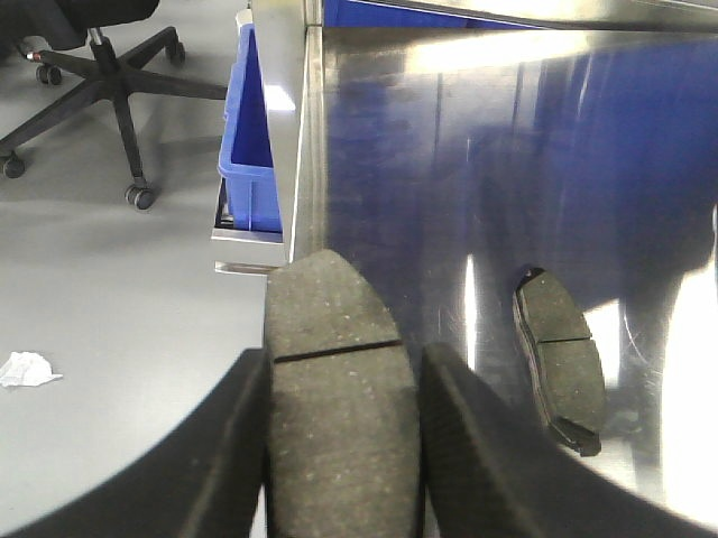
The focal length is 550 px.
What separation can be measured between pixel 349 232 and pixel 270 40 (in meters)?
0.258

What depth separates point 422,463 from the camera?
0.381 feet

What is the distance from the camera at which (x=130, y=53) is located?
5.046ft

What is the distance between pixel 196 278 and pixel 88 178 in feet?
1.471

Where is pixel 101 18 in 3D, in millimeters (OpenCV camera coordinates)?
(-486, -449, 1096)

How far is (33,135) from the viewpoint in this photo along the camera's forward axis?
1.429 metres

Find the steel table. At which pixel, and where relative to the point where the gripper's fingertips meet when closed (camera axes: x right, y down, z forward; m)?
(393, 135), offset (0.037, -0.119, 0.324)

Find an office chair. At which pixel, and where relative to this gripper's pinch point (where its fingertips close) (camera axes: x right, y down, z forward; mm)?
[102, 57], offset (-625, -509, 1295)

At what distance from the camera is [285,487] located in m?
0.099

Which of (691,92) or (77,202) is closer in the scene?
(691,92)

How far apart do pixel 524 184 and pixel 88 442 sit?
1006 mm

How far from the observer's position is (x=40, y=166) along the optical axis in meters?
1.478

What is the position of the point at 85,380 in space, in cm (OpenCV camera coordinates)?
(-53.8, 27.9, 114.1)

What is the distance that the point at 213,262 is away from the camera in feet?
4.322

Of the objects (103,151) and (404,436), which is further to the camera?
(103,151)

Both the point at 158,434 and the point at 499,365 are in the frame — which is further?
the point at 158,434

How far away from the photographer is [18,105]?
1627 mm

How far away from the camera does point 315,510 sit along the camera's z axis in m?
0.096

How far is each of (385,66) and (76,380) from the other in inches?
38.50
